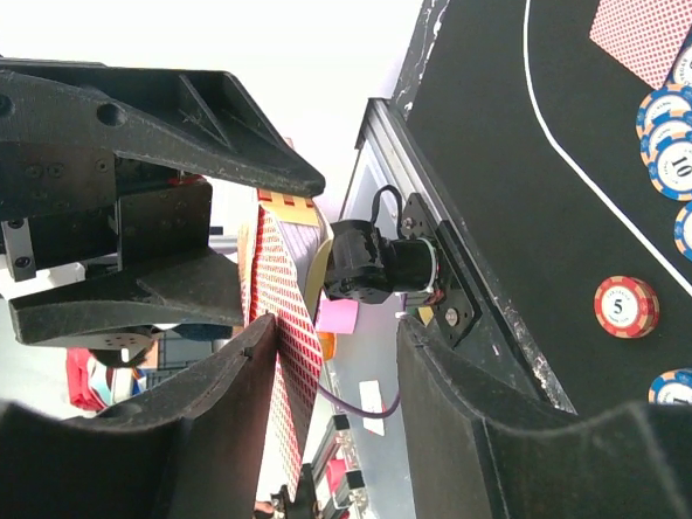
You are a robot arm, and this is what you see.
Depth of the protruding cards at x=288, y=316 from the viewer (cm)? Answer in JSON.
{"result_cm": 14.5}
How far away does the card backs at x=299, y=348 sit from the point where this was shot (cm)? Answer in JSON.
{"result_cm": 13.5}
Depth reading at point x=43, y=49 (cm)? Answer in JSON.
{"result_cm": 55.9}
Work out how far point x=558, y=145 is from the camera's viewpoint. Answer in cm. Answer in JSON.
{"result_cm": 36.5}
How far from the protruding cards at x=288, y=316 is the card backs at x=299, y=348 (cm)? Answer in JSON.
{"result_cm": 1.4}
